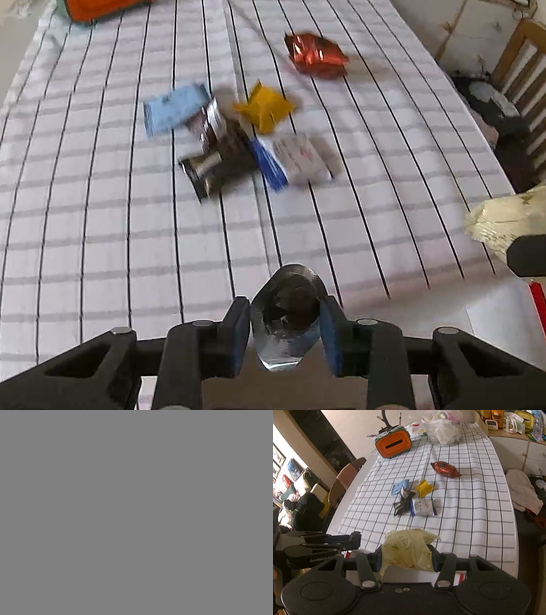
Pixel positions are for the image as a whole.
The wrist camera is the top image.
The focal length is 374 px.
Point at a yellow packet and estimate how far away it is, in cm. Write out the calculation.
Pixel: (266, 110)
Endpoints: (247, 123), (278, 91)
Apparent size = √((278 - 247)² + (123 - 91)²) = 45 px
True size ≈ 5.2 cm
Depth = focal length × true size / apparent size = 374 × 5.2 / 45 = 43.2 cm
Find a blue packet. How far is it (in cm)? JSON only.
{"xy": [173, 112], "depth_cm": 40.1}
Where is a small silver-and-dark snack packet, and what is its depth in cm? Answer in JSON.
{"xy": [288, 308], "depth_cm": 15.0}
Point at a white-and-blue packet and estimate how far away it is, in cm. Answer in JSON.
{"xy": [298, 160], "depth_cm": 37.5}
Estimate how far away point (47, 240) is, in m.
0.317
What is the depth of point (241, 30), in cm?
51.9
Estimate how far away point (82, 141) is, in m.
0.382
